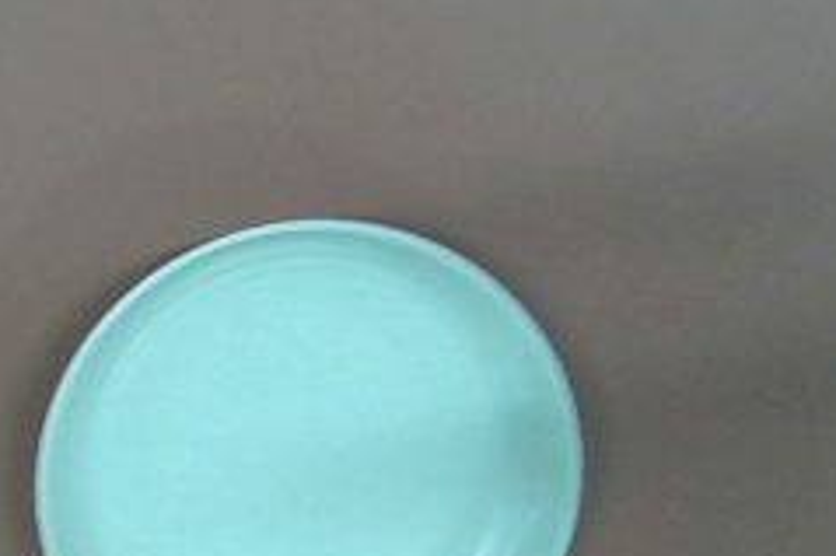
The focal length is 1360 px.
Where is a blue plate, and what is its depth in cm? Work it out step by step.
Pixel: (309, 466)
Endpoints: (36, 479), (582, 479)
Size in pixels = 582 - 36 = 546 px
Physical size ~ 20.1 cm
Distance from the camera = focal length * physical size / size in pixels = 1360 * 20.1 / 546 = 50.1 cm
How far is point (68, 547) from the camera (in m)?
0.500
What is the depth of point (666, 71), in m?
0.484
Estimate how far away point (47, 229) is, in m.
0.484
